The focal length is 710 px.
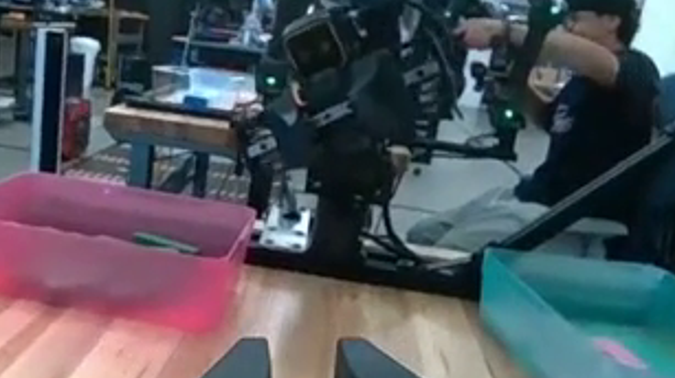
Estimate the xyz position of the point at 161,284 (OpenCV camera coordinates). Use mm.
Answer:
(-144, 78, 566)

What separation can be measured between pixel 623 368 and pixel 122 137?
156.4 centimetres

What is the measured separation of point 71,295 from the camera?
574mm

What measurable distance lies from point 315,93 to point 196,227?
0.218 meters

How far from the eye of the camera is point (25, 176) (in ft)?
2.414

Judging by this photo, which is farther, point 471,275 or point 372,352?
point 471,275

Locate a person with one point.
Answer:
(599,69)

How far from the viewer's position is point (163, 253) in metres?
0.556

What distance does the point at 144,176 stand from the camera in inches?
74.62

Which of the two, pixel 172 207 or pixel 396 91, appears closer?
pixel 396 91

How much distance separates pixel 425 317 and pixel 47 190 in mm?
418

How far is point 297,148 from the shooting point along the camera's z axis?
602mm

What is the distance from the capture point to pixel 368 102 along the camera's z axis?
0.581 meters

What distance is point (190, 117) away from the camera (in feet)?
6.154

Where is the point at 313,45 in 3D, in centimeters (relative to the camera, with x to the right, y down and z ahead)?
(-2.3, -11.8, 60.5)

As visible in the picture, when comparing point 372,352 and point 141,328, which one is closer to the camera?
point 372,352

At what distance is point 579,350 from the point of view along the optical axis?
1.779 ft

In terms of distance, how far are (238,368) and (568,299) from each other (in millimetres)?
740
